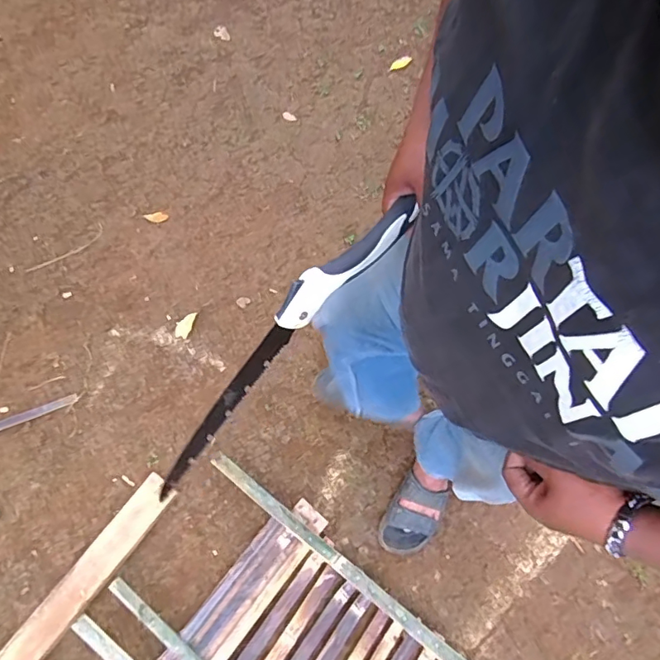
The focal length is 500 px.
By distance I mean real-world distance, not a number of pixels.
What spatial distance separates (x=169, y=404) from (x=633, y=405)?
127.6 centimetres

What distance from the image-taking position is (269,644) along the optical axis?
1092 mm

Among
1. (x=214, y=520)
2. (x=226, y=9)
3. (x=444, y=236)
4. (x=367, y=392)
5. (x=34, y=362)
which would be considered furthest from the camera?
(x=226, y=9)

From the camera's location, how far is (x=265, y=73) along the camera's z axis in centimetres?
186.9

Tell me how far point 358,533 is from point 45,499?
78.9 cm

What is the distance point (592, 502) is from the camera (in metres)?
0.438

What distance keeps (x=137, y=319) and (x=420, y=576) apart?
102.4cm

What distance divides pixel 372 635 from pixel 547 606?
1.376ft

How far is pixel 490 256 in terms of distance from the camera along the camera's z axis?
273mm

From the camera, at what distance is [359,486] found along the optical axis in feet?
4.139

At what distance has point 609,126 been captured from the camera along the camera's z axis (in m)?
0.184

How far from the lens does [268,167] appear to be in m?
1.695

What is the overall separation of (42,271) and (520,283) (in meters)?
1.600

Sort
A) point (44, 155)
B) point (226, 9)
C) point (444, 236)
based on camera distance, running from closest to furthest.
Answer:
point (444, 236), point (44, 155), point (226, 9)

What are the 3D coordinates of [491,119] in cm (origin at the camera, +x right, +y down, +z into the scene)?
(7.6, -9.9, 23.4)

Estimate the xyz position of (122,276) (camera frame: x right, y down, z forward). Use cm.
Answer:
(-63.0, -16.2, 151.9)

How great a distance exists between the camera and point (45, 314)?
1.467 meters

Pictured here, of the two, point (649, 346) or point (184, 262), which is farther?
point (184, 262)

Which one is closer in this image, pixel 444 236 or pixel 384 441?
pixel 444 236

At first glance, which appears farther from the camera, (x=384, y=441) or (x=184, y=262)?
(x=184, y=262)

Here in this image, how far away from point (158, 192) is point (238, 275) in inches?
16.86

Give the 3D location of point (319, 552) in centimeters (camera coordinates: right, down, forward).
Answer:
(-2.4, 51.5, 116.0)

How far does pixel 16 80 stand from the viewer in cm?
186.9
